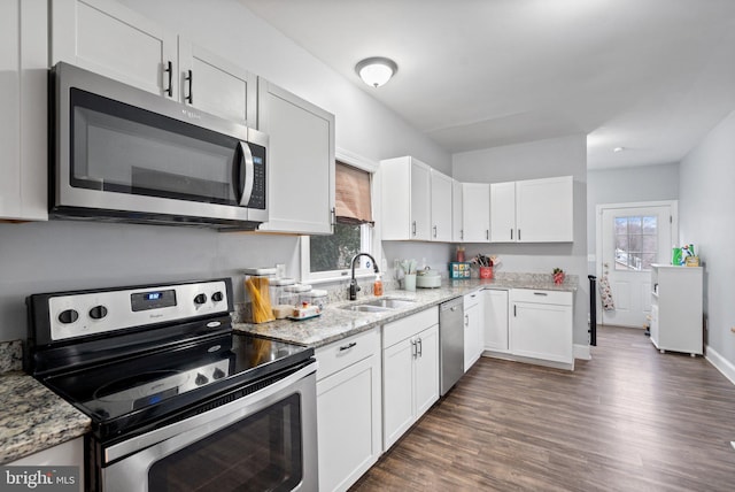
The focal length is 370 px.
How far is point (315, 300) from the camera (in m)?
2.170
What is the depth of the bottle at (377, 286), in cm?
307.0
